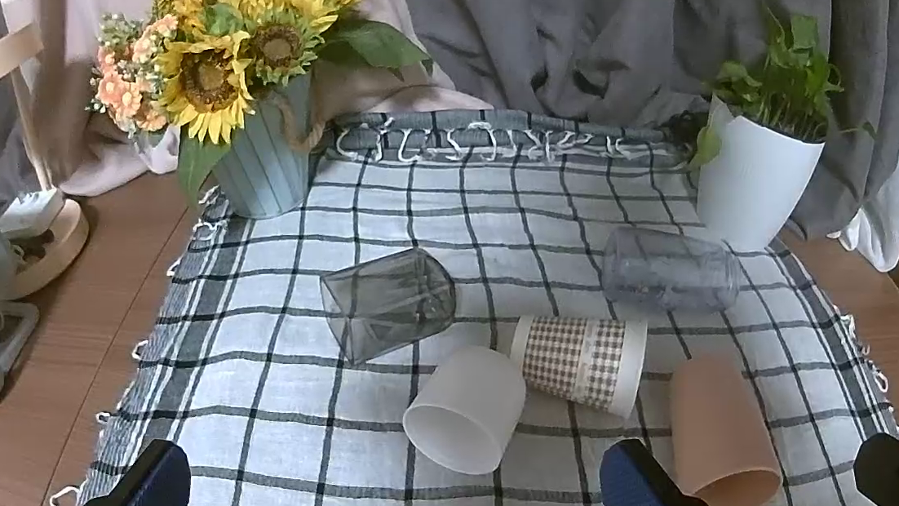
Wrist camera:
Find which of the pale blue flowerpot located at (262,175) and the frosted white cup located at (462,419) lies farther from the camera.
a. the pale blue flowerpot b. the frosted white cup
a
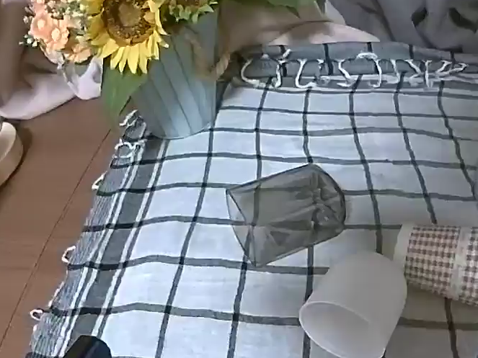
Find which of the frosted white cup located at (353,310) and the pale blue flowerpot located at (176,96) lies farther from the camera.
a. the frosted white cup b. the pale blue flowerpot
b
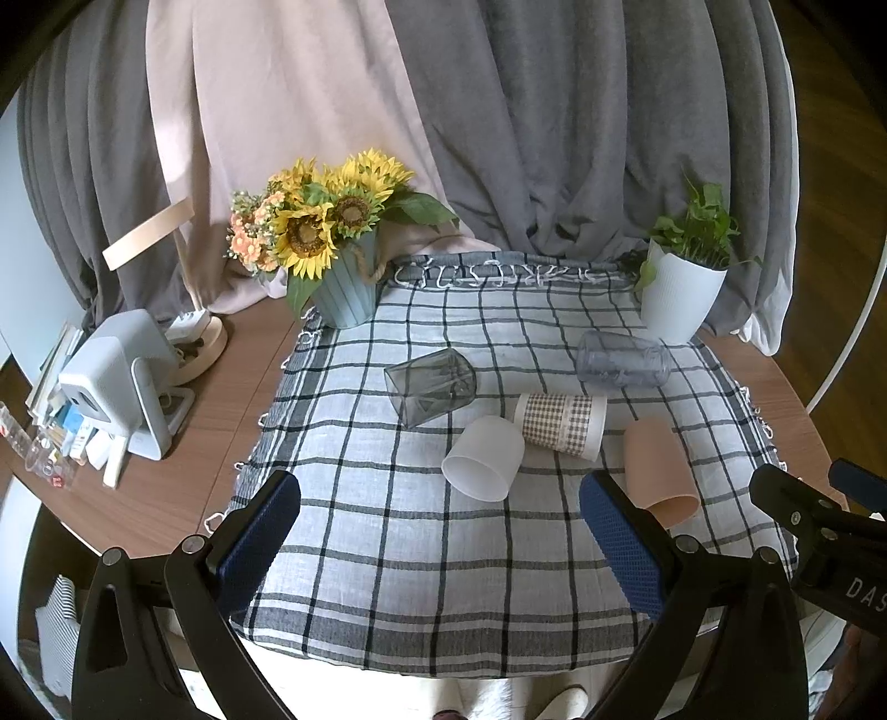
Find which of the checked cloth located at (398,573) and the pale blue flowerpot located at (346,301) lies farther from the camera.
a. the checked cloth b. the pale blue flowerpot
b
